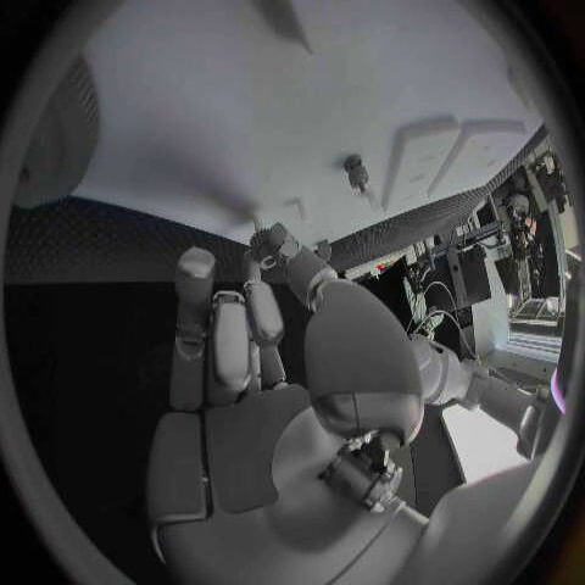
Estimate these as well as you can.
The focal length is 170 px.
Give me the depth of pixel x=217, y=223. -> about 11.8 cm
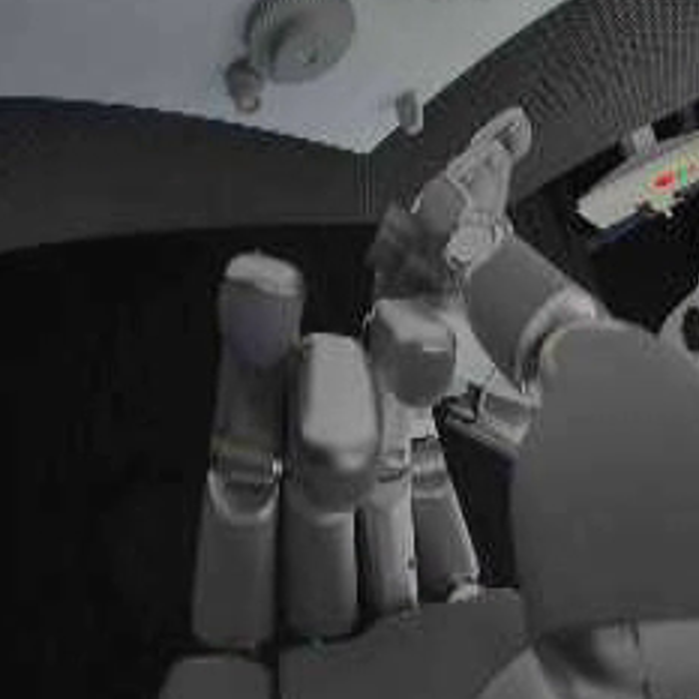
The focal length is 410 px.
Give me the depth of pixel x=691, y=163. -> about 105.0 cm
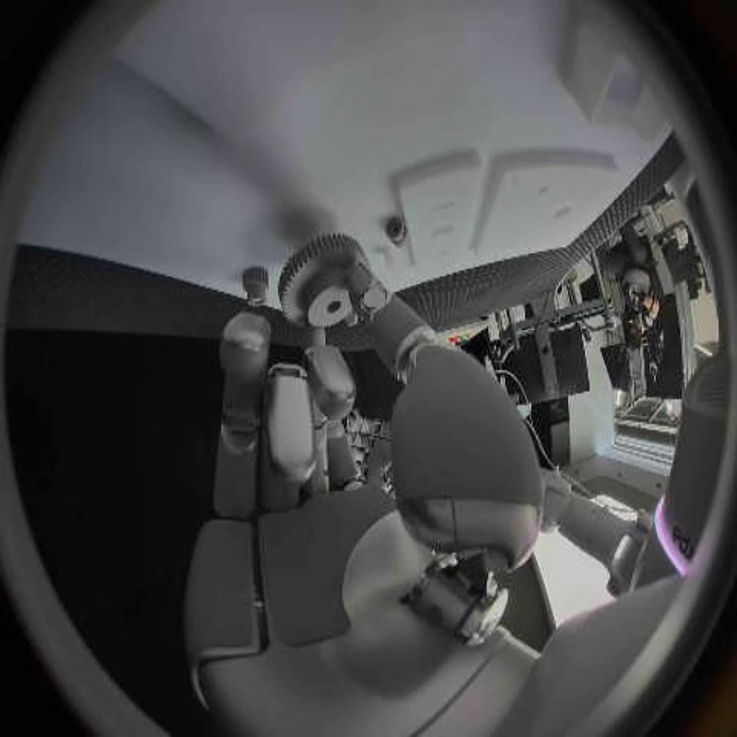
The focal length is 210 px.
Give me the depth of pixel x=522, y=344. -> about 97.9 cm
